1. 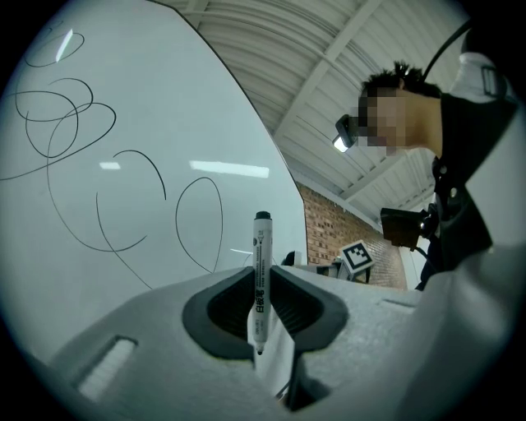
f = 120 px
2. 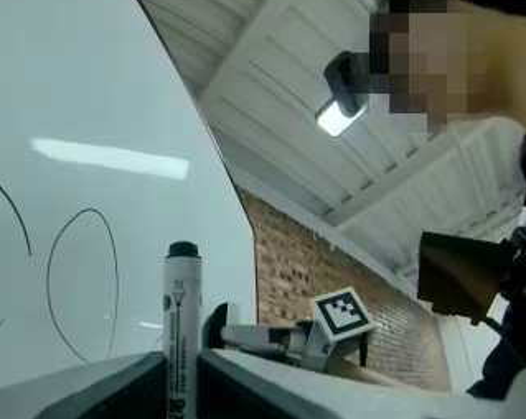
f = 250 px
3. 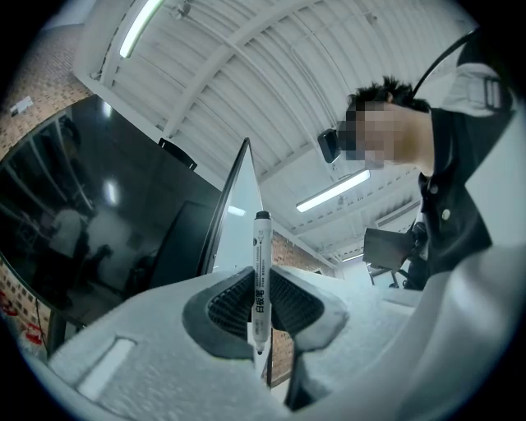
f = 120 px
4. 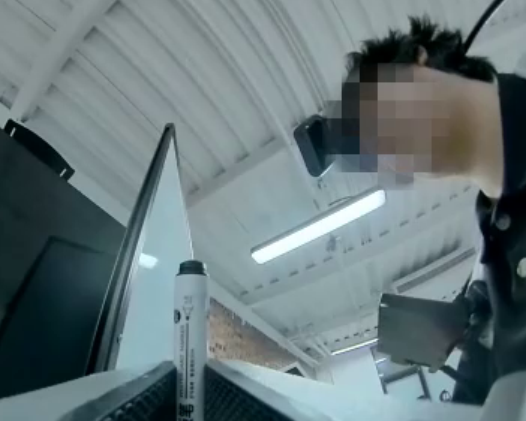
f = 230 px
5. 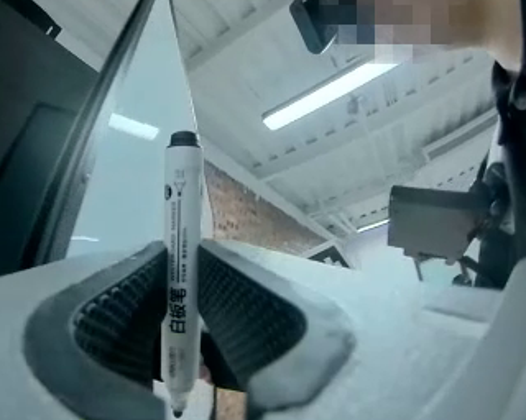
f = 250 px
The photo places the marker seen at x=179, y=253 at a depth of 0.11 metres.
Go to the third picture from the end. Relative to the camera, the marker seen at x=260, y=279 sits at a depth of 0.10 metres.
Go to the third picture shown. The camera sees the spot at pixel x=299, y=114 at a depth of 1.33 metres.
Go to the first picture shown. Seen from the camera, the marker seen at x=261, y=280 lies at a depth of 0.09 metres.
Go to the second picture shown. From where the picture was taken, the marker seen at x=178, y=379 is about 0.08 metres away.
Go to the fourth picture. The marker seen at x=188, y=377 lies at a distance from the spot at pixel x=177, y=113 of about 1.79 metres.
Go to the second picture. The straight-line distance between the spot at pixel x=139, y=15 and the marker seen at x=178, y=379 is 0.54 metres.
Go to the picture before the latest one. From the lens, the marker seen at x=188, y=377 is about 0.08 metres away.
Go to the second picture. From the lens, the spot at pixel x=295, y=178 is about 2.38 metres away.
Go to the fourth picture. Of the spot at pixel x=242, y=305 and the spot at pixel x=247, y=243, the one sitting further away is the spot at pixel x=242, y=305.
